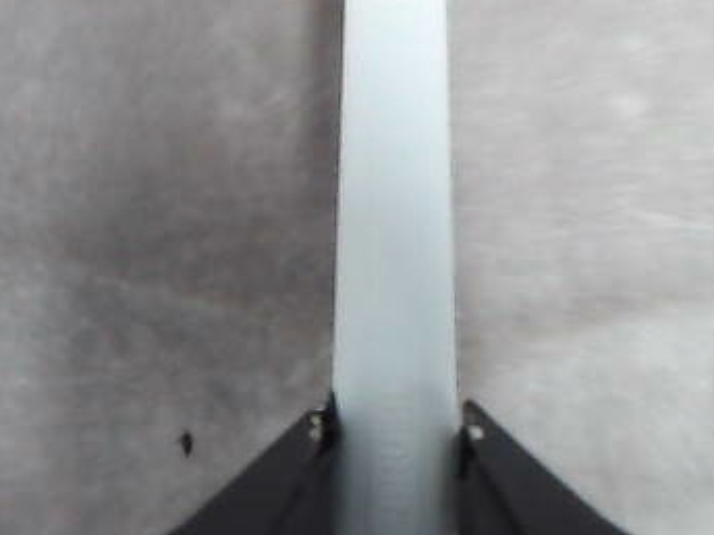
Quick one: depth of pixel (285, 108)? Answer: From the viewpoint of this photo, pixel (285, 108) is 0.247 m away.
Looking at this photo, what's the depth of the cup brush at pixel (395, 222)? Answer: The camera is separated from the cup brush at pixel (395, 222) by 0.123 m.
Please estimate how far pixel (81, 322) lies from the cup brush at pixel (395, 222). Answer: A straight line from pixel (81, 322) to the cup brush at pixel (395, 222) would be 0.116 m long.
